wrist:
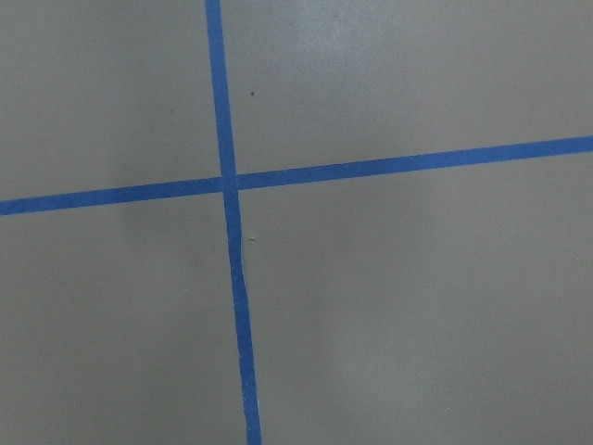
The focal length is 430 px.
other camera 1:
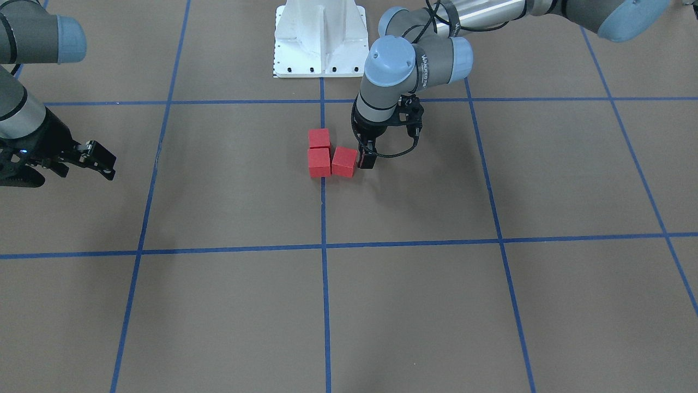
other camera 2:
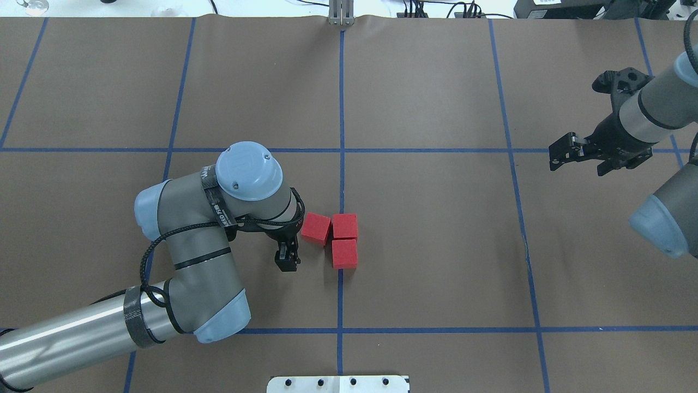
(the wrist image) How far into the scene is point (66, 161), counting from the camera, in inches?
roughly 11.6 in
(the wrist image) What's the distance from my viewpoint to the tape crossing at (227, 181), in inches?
roughly 11.5 in
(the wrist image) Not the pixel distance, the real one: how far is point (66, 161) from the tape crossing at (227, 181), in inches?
roughly 4.4 in
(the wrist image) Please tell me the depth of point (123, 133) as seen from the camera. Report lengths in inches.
roughly 11.5 in
